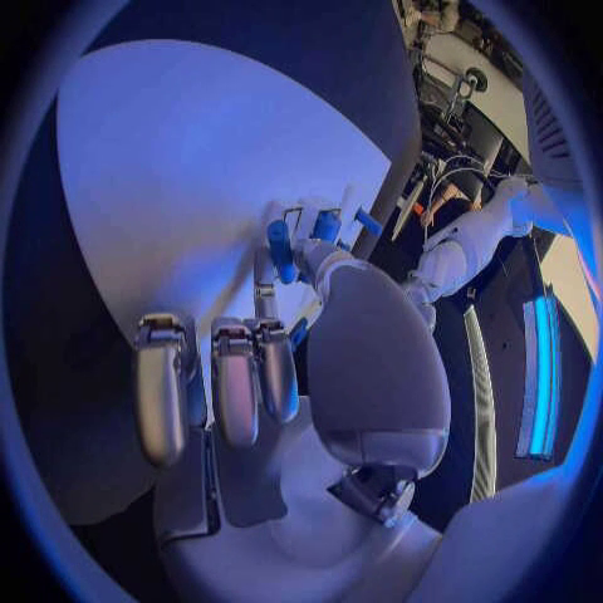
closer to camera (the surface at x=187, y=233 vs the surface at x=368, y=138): surface at x=187, y=233
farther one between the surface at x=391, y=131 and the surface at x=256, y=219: surface at x=391, y=131
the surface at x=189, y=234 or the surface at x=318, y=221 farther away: surface at x=318, y=221
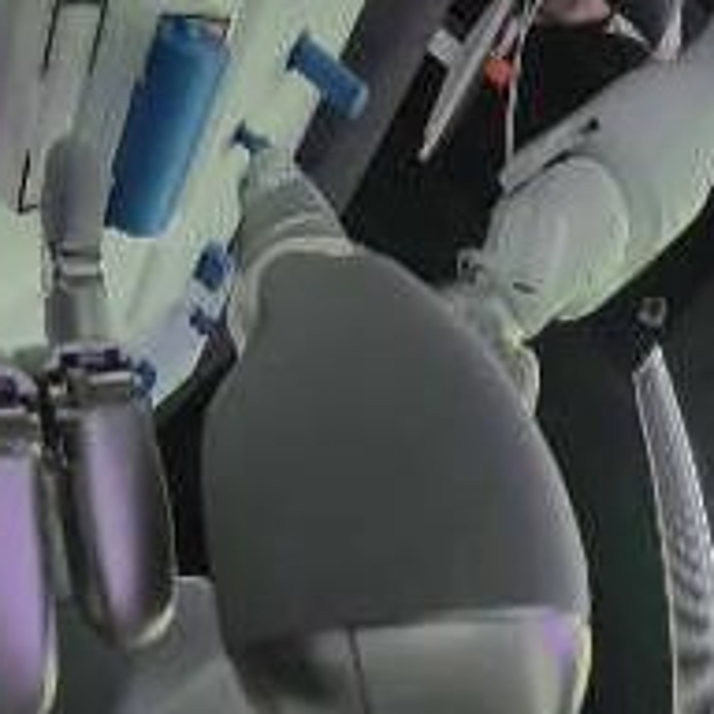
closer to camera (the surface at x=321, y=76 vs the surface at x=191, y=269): surface at x=321, y=76
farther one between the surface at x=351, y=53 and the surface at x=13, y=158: surface at x=351, y=53
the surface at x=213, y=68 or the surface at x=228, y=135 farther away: surface at x=228, y=135
